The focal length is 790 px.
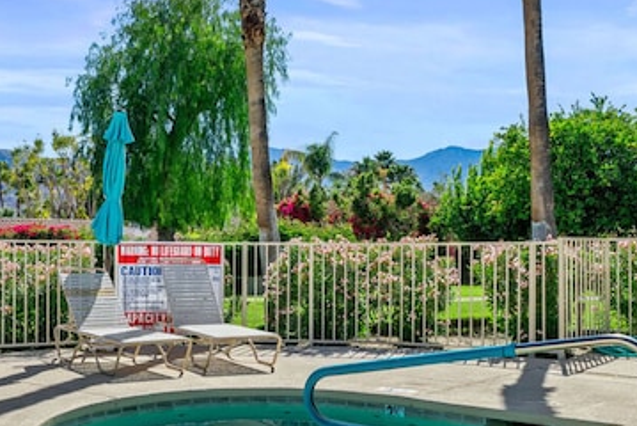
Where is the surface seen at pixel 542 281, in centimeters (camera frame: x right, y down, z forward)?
(304, 94, 1113)

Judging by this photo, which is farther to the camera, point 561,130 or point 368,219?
point 368,219

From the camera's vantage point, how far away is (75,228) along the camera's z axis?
142ft

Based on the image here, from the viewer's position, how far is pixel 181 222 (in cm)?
2497

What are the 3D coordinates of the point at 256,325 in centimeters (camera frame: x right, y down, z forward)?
(-108, 195, 1363)

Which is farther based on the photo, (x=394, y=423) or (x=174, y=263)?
(x=174, y=263)

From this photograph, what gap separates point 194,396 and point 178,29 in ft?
61.5

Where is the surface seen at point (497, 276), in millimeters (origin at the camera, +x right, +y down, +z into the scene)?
(2562, 911, 11658)

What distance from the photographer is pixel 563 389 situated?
7.90 meters

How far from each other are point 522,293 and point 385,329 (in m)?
1.97

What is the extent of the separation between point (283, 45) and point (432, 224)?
10.7m

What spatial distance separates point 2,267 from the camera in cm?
993

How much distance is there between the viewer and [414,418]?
710 centimetres

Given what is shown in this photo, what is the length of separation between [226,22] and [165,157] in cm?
469

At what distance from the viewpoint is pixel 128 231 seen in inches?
1467

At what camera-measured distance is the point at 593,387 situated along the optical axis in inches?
316

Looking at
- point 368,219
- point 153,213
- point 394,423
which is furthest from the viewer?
point 368,219

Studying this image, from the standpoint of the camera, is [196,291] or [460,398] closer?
[460,398]

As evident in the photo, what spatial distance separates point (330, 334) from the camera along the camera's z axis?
11459 mm

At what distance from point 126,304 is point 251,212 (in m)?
15.6

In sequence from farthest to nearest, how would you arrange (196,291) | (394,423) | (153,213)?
1. (153,213)
2. (196,291)
3. (394,423)

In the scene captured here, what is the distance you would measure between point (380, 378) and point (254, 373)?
1.36 m

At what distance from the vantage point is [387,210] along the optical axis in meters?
45.0
